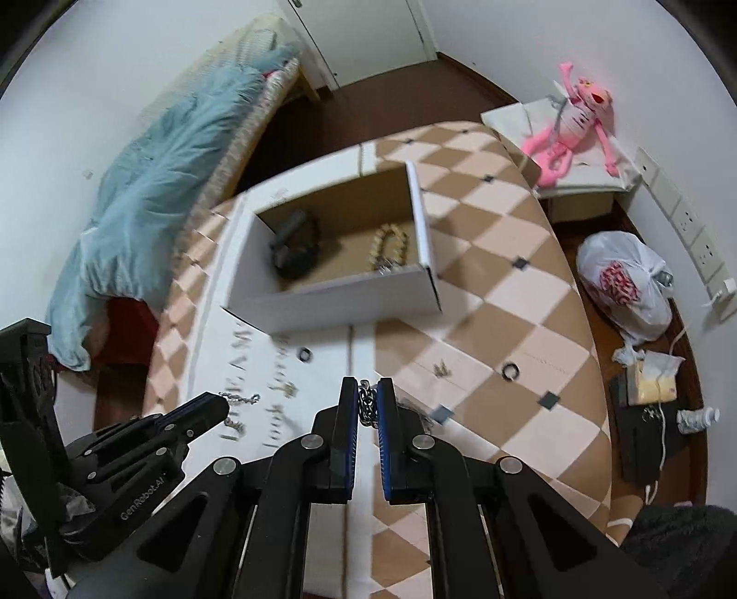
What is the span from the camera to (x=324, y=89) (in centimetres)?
178.7

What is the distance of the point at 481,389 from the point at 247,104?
1176 mm

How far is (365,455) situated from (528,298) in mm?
182

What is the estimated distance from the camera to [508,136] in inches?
24.76

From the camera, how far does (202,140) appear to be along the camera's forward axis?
0.581 meters

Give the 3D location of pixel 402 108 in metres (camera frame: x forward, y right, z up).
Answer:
(1.272, 0.204, 1.135)

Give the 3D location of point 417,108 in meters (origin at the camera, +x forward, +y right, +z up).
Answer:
(1.229, 0.276, 1.104)

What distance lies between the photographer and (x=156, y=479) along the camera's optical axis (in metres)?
0.087

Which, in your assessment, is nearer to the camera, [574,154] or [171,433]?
[171,433]

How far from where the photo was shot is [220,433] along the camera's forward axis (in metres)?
0.259

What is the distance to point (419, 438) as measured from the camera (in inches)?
3.07

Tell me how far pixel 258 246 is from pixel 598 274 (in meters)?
0.652

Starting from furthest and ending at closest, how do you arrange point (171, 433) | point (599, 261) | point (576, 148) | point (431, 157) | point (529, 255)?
point (576, 148)
point (599, 261)
point (431, 157)
point (529, 255)
point (171, 433)

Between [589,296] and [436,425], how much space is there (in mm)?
645

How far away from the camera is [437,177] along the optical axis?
30.2 centimetres

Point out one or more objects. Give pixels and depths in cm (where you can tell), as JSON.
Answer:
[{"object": "pink plush toy", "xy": [575, 124], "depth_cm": 46.0}, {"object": "thick silver curb chain", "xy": [365, 406]}]

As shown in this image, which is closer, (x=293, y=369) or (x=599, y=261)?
(x=293, y=369)

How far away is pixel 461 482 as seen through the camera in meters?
0.057
